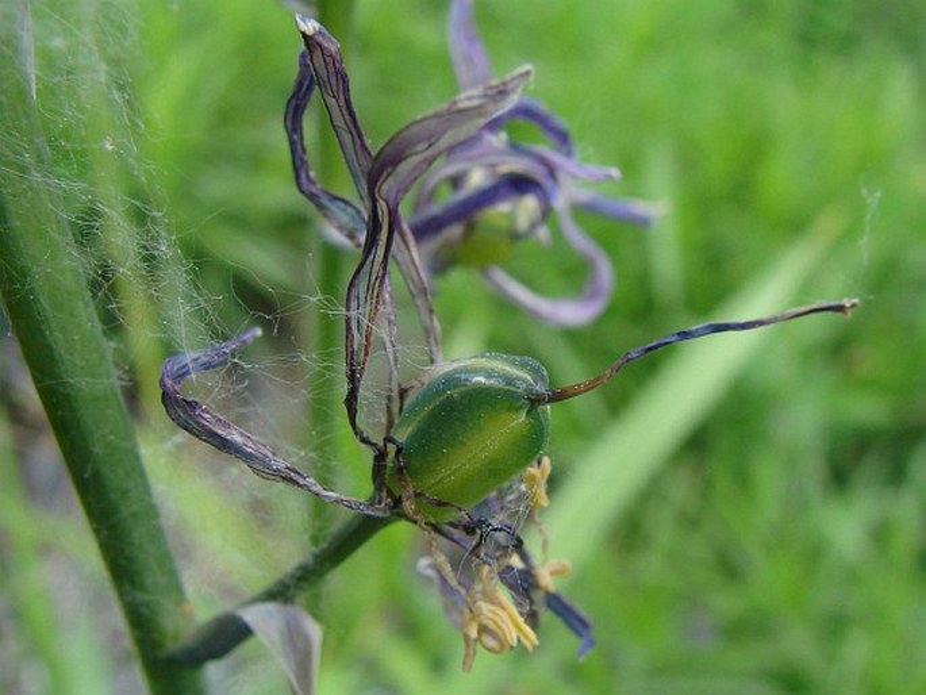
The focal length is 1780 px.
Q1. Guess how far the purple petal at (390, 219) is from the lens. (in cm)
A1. I'd estimate 9.9 cm.

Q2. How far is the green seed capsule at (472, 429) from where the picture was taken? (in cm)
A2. Around 9.6 cm.

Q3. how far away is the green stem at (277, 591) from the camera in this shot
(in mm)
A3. Approximately 110 mm.

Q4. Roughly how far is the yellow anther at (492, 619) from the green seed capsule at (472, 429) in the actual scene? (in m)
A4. About 0.015 m, straight-line.

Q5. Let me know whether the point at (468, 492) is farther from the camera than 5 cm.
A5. Yes

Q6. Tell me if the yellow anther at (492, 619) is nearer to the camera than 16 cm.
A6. Yes

